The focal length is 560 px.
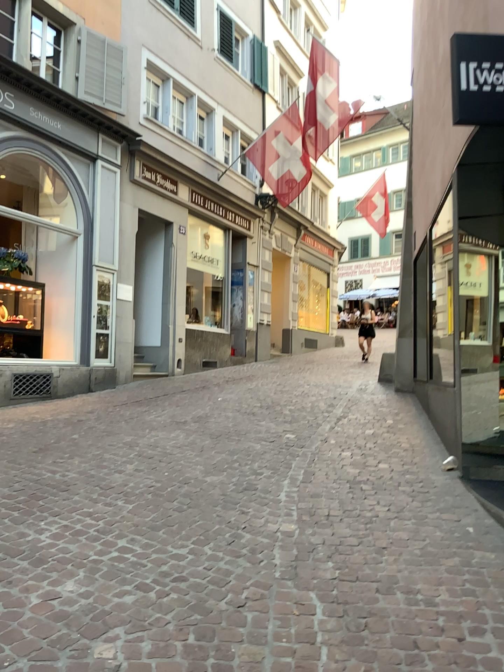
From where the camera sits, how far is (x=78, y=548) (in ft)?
9.37

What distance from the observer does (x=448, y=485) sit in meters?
4.11

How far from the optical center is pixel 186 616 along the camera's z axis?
7.64 feet

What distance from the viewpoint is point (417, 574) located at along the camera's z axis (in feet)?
9.04

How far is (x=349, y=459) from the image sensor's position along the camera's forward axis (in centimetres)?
484

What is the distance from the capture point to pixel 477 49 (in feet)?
9.10

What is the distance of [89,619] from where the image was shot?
88.3 inches

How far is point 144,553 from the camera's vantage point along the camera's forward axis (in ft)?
9.36

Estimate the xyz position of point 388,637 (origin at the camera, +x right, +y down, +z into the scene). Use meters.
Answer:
(0.56, 1.25, 2.26)

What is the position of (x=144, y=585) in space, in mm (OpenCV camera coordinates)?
(-484, 1165, 2537)

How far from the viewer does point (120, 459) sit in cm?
461

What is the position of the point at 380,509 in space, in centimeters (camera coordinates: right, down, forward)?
(84, 117, 363)

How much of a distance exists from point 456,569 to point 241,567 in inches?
42.7

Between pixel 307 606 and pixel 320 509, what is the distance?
47.3 inches
